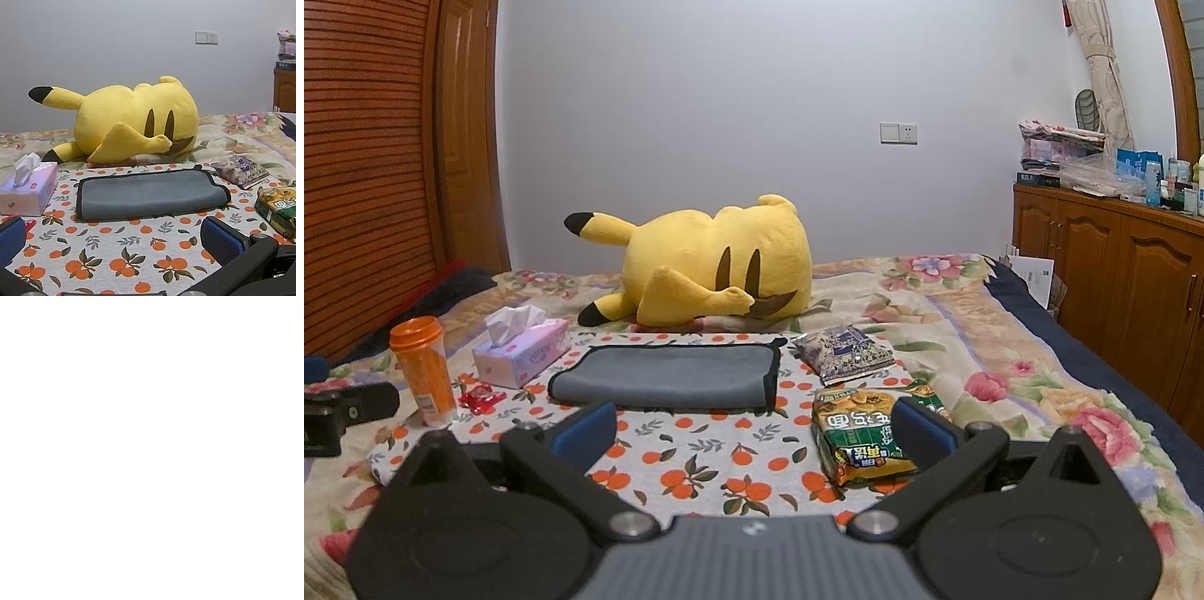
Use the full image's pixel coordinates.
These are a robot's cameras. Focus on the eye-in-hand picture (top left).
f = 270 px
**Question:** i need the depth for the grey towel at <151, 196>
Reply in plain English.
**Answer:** The image puts the grey towel at <151, 196> at a depth of 537 millimeters.

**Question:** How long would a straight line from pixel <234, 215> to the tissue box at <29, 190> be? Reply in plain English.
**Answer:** The distance separating pixel <234, 215> and the tissue box at <29, 190> is roughly 390 millimeters.

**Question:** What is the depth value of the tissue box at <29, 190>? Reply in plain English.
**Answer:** The estimated depth of the tissue box at <29, 190> from the camera is 463 millimeters.

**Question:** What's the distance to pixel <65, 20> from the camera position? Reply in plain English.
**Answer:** The distance from the camera to pixel <65, 20> is 1595 millimeters.

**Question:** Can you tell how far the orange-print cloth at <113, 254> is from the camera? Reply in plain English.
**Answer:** In this image, the depth of the orange-print cloth at <113, 254> is roughly 387 millimeters.

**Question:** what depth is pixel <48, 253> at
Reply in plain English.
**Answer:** Seen from the camera, pixel <48, 253> lies at a depth of 376 millimeters.

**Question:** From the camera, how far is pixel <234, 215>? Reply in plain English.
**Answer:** Measured from the camera, pixel <234, 215> is 492 millimeters away.

